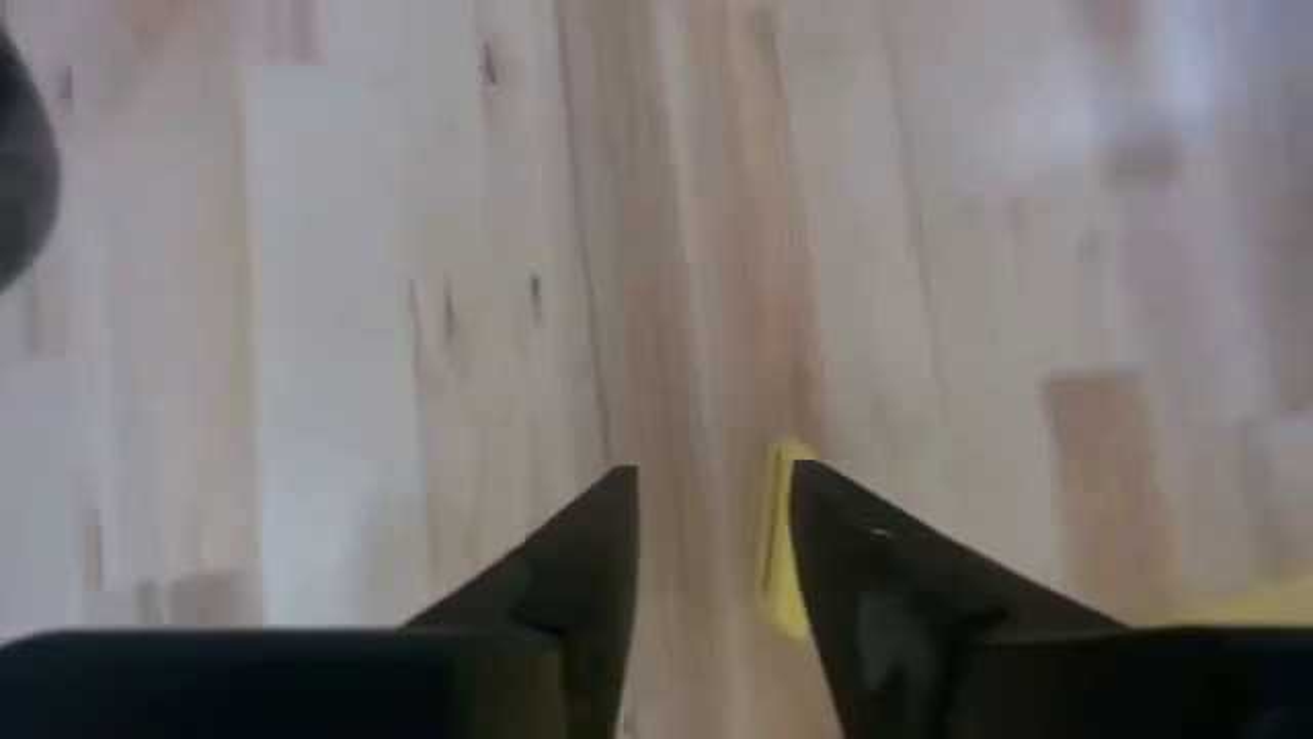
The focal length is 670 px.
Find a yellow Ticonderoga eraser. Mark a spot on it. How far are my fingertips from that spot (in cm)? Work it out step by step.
Where the fingertips would meet: pixel (722, 492), depth ≈ 11.0 cm
Yellow Ticonderoga eraser: pixel (776, 588), depth ≈ 21.3 cm
Ahead = object depth − fingertip depth = 21.3 − 11.0 = 10.3 cm
Right of the fingertips ≈ 2.7 cm
Down from the fingertips ≈ 4.9 cm
Straight-line distance = √(ahead² + right² + down²) = √(10.3² + 2.7² + 4.9²) = 11.7 cm
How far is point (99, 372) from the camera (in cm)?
17.9
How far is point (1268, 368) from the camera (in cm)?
27.4
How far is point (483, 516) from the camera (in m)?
0.197
